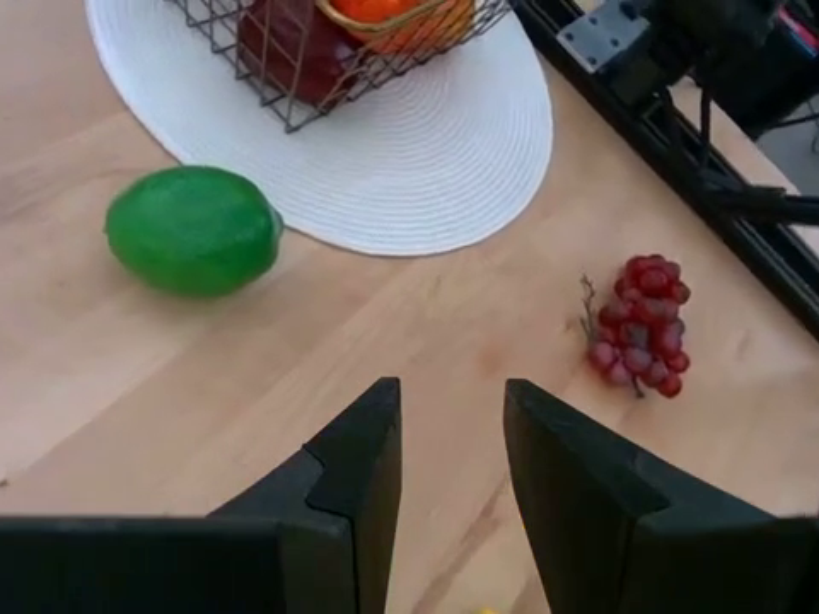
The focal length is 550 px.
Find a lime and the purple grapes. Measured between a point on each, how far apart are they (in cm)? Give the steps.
Lime: at (193, 229), depth: about 26.6 cm
Purple grapes: at (638, 321), depth: about 39.3 cm
Offset in the image plane: about 27.4 cm
Depth offset = 39.3 - 26.6 = 12.7 cm
Straight-line distance = sqrt(offset in the image plane^2 + depth offset^2) = sqrt(27.4^2 + 12.7^2) = 30.2 cm
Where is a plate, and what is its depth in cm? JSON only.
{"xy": [413, 162], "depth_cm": 41.1}
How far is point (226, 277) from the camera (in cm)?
27.9
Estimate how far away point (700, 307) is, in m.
0.48
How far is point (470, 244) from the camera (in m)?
0.40
